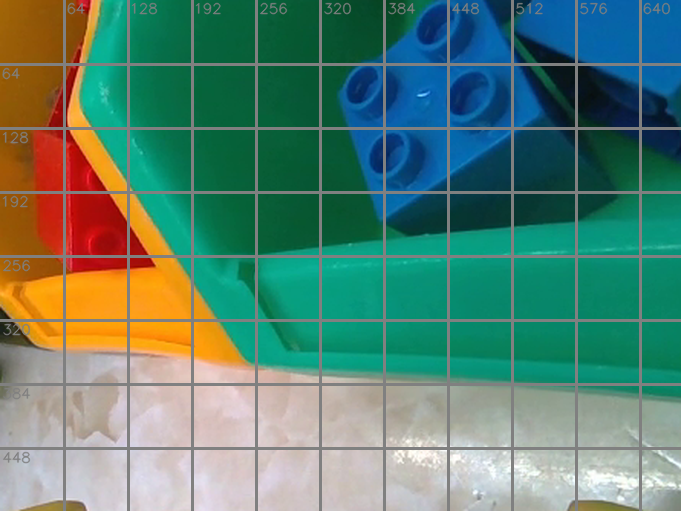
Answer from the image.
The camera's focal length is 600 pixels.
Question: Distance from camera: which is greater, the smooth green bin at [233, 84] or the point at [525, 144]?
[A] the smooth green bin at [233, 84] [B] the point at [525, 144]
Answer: A

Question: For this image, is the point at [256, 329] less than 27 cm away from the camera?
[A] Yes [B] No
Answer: A

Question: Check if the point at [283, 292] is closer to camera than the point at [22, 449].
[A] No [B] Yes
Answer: B

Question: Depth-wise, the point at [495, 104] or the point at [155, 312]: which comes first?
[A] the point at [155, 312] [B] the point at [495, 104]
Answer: B

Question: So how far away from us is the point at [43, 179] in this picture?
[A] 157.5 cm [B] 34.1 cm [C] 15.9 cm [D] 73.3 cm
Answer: C

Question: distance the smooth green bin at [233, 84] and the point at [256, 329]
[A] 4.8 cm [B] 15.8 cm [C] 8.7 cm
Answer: A

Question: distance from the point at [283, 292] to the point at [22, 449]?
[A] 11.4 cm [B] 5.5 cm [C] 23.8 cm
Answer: C

